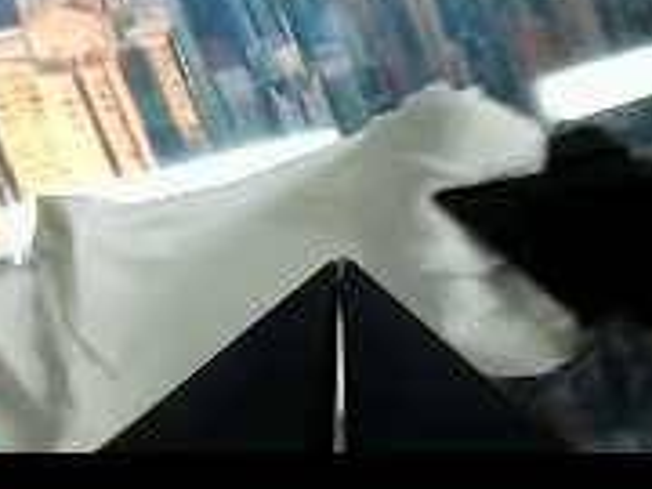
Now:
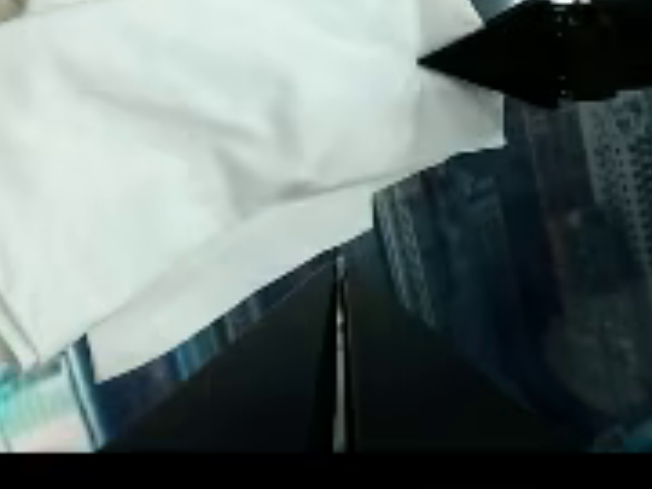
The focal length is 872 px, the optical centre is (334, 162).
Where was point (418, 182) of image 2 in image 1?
hidden
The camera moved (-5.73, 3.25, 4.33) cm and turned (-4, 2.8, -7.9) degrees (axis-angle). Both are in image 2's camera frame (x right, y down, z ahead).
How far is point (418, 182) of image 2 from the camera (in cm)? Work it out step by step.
Match in image 1: hidden, so can't triangulate
Depth ≈ 52.9 cm
